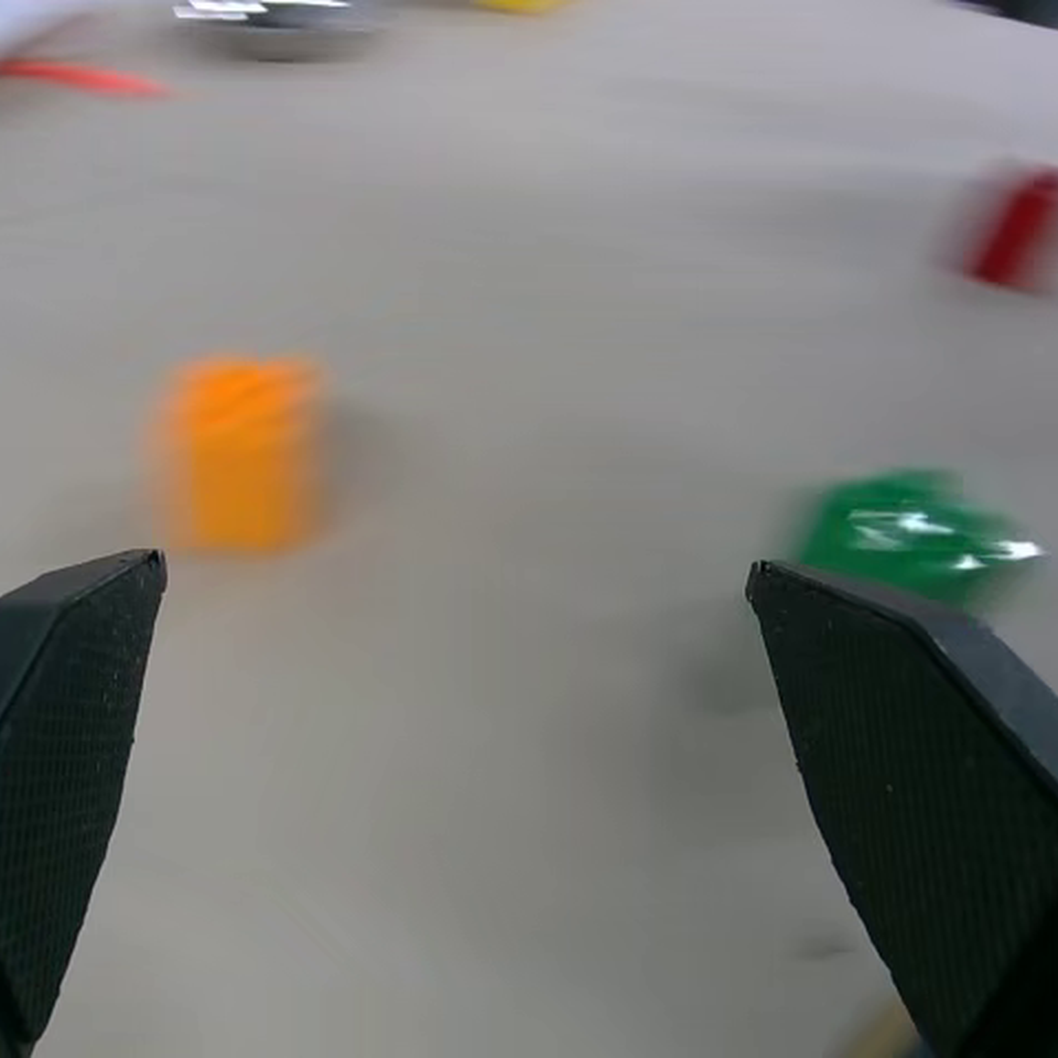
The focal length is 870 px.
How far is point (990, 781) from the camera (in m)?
0.063
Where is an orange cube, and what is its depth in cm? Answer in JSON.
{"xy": [234, 461], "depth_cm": 20.5}
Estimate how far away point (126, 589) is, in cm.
9.1
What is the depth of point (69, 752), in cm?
7.3
